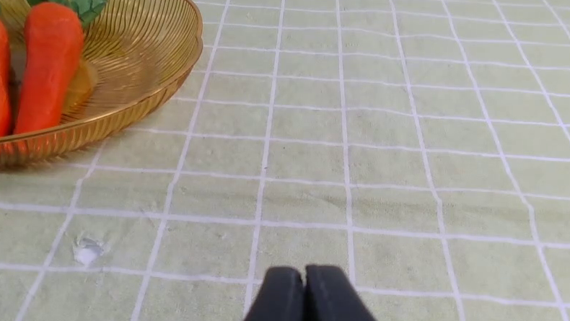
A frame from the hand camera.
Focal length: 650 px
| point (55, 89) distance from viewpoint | 39.4 cm |
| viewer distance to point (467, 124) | 43.0 cm |
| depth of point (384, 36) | 53.0 cm |
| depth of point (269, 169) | 38.0 cm |
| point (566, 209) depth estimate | 36.5 cm |
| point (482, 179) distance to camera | 38.4 cm |
